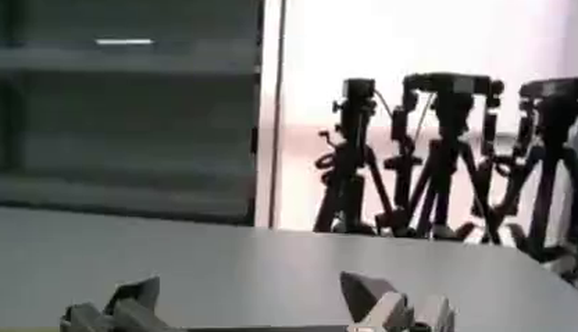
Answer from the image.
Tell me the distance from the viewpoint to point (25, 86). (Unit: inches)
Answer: Point (25, 86) sits about 60.6 inches away.
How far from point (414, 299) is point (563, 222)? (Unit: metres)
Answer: Best guess: 1.040 metres.
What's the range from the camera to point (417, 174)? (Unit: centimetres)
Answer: Estimated at 132.3 centimetres.
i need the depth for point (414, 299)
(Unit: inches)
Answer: 19.5 inches from the camera.
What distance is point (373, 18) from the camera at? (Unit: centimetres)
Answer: I'd say 163.0 centimetres.
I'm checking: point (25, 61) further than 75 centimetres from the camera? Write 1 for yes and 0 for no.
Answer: 1
